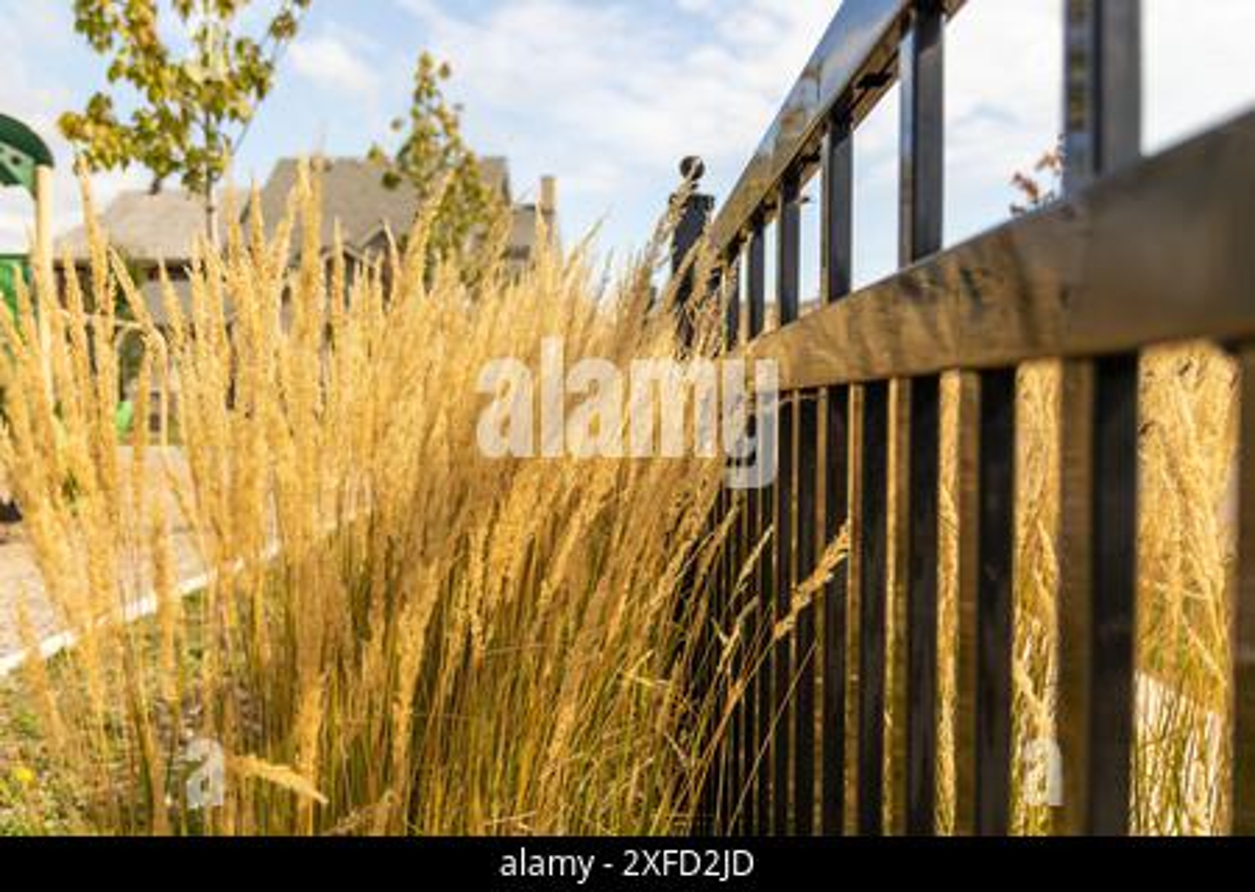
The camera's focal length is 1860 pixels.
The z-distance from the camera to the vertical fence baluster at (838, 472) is 318 cm.
